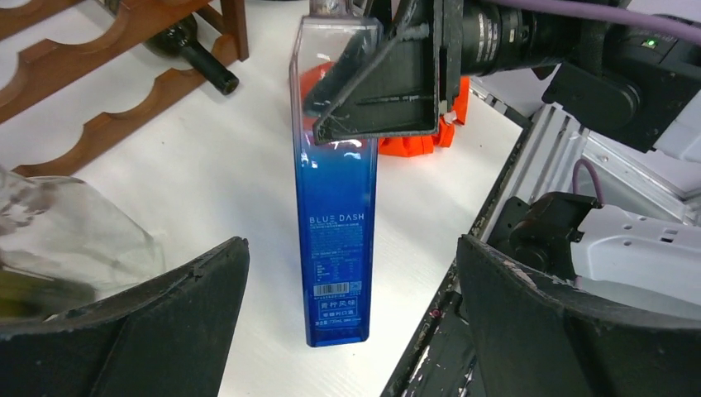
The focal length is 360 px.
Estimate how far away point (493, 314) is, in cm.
10.9
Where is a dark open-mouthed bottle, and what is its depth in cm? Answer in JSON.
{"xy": [174, 43], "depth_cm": 45.0}
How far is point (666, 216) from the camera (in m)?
0.579
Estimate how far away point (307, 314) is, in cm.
31.9
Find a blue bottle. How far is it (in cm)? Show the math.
Pixel: (336, 165)
Edge pixels: (296, 172), (375, 174)
Size in the image = √((375 - 296)² + (174 - 172)²) = 79 px
Actual size ≈ 5.8 cm
Depth = focal length · actual size / size in the image = 360 · 5.8 / 79 = 26.4 cm
